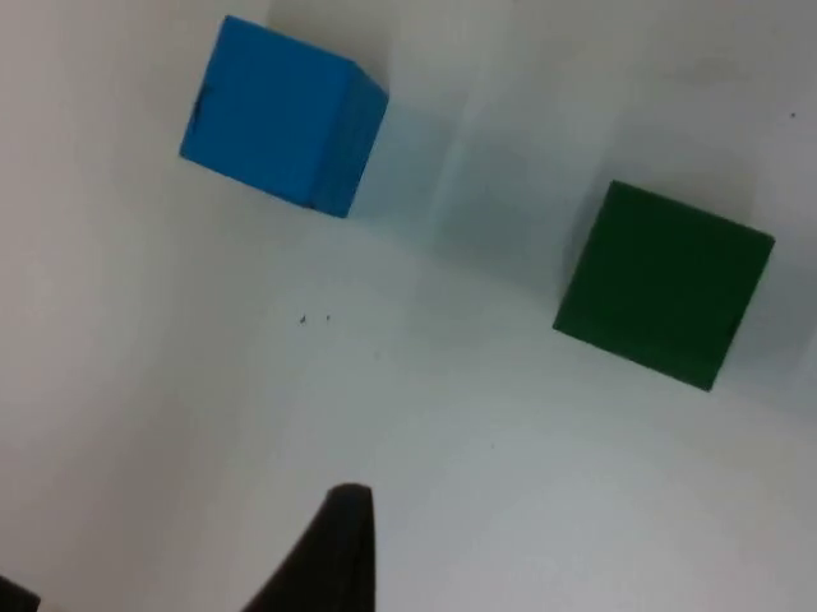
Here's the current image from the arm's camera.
> How wide is the blue cube @ [282, 115], for grasping purposes, in mm? Use a full sentence.
From the image, the width of the blue cube @ [282, 115] is estimated at 65 mm.
> Grasp planning: width of the green cube @ [665, 283], in mm? Use a full sentence.
The width across the green cube @ [665, 283] works out to 50 mm.
> I need the actual distance from the blue cube @ [282, 115] to the green cube @ [665, 283], not the on-screen one. I need it in mm. Reply in plain English.
Straight-line distance, the blue cube @ [282, 115] to the green cube @ [665, 283]: 133 mm.
